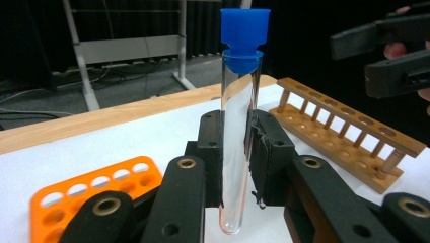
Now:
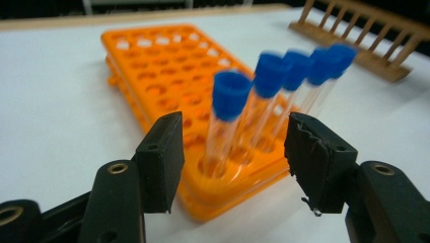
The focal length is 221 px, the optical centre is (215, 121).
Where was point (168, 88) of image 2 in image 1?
out of view
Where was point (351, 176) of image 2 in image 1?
on the gripper
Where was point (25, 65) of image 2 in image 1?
out of view
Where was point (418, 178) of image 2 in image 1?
out of view
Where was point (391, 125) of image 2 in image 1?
out of view
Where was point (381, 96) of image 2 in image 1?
hidden
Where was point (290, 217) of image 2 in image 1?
out of view
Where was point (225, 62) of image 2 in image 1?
hidden
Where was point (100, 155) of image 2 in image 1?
out of view
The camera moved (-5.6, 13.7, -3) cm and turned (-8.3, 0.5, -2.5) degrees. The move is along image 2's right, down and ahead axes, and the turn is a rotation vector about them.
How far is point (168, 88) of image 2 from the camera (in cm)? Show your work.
In image 1: out of view, so can't triangulate
Estimated depth ≈ 19.6 cm
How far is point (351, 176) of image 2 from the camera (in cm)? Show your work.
In image 1: it moves with the camera, so can't triangulate
Estimated depth ≈ 7.1 cm
